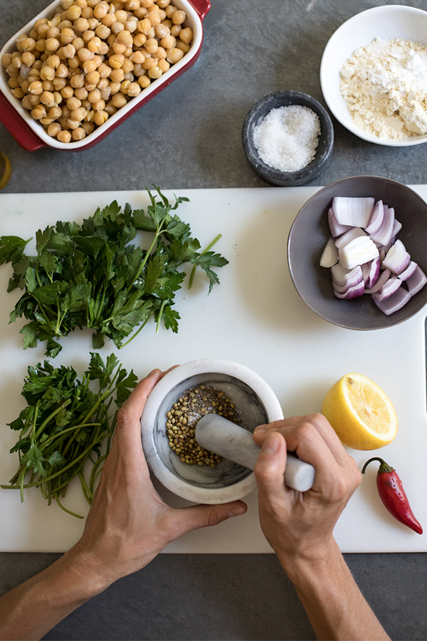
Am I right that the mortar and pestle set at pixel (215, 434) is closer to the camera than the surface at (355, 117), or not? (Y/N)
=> Y
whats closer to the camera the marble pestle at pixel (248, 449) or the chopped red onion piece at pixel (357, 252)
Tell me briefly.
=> Going with the marble pestle.
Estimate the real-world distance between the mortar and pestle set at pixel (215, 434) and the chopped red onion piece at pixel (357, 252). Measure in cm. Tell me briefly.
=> Best guess: 19.9cm.
